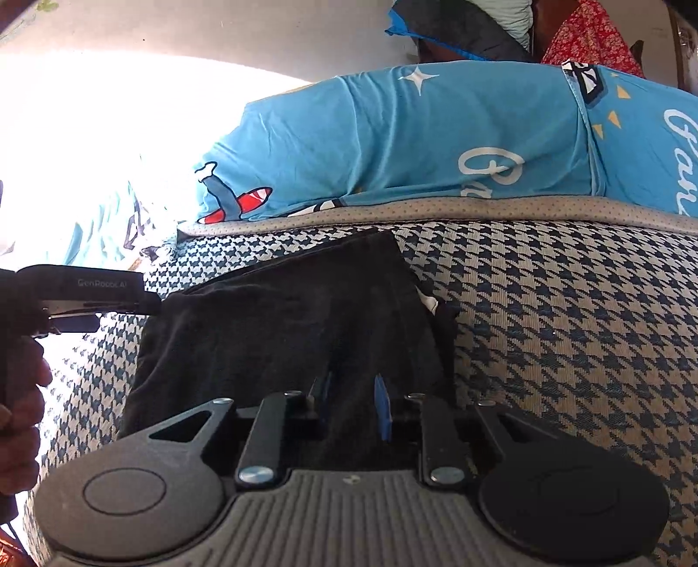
Camera distance of the spot at pixel (302, 408)?
A: 14.4 centimetres B: 9.0 centimetres
B
How far is the spot at pixel (518, 106) beyond the spot at pixel (603, 282) as seen from the camera?
A: 2.9 centimetres B: 6.2 centimetres
B
What distance is the spot at pixel (328, 265) from the camera at?
A: 26.9 centimetres B: 51.0 centimetres
A
At what distance from the camera does the spot at pixel (418, 103) appear?
A: 6.5 centimetres B: 31.1 centimetres C: 3.0 centimetres D: 14.2 centimetres
B
Need depth of the spot at pixel (614, 261) from the camera.
A: 38.0 centimetres B: 22.2 centimetres
B
Report the point-to-point distance between the spot at pixel (328, 265) and the spot at pixel (302, 408).
A: 41.4 centimetres B: 91.1 centimetres C: 18.8 centimetres D: 200.2 centimetres
C
What's the camera's distance to the spot at pixel (516, 183)?
A: 31.0 centimetres B: 18.0 centimetres
A
